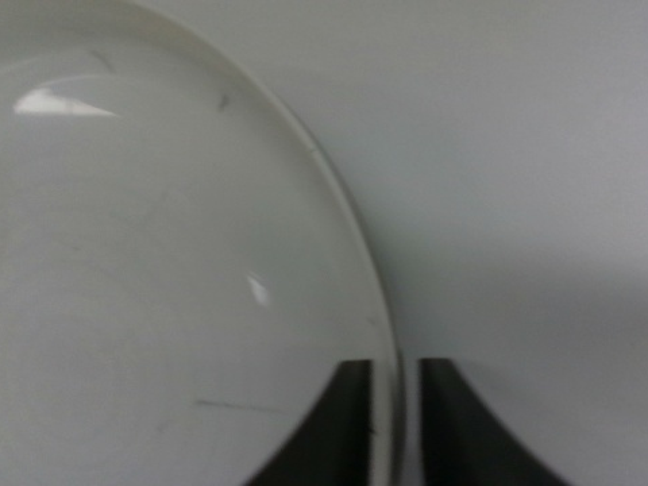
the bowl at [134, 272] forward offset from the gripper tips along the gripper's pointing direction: 3.2 cm
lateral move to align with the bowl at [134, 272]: Left by 6.3 cm
